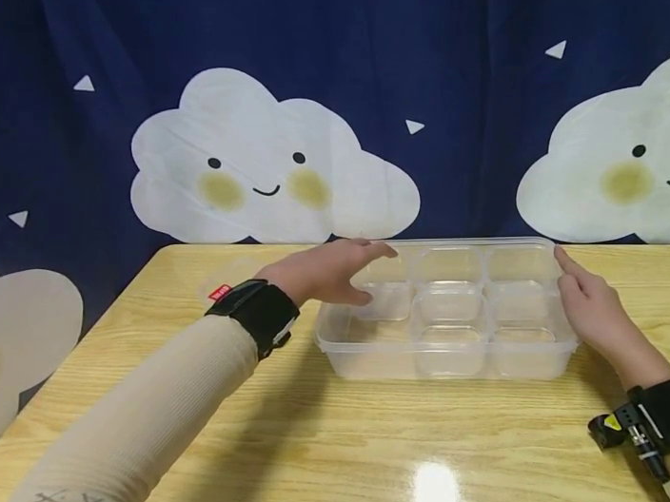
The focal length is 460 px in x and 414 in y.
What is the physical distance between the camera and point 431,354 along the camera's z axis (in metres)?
0.518

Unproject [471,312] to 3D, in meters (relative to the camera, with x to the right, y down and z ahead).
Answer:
(0.169, 0.085, 0.546)

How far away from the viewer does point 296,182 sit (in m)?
0.709

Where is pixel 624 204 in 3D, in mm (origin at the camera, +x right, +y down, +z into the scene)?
(412, -75, 599)

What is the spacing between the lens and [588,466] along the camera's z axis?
384 mm

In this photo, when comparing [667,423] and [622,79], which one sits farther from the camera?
[622,79]

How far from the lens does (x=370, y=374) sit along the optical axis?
52.3 cm

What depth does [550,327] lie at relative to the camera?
0.509 meters

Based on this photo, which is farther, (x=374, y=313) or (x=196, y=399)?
(x=374, y=313)

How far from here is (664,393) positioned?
0.331m

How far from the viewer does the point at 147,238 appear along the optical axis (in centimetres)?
79.9

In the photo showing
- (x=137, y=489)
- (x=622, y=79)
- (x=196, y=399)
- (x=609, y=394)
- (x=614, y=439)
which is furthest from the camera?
(x=622, y=79)

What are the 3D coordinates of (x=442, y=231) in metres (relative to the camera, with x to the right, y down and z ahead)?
(0.163, -0.032, 0.676)

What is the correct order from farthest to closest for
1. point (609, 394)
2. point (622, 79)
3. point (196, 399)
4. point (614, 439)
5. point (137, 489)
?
point (622, 79)
point (609, 394)
point (614, 439)
point (196, 399)
point (137, 489)

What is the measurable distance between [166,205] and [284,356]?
37.1cm

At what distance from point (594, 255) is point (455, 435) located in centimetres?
35.7

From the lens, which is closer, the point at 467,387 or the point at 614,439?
the point at 614,439

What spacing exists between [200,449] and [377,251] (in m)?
0.297

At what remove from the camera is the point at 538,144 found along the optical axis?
1.916 ft

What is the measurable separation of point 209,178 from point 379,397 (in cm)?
45.5

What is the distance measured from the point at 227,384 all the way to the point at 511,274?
40.3 cm

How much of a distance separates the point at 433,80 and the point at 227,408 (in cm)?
49.1

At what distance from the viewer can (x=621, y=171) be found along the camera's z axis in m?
0.574
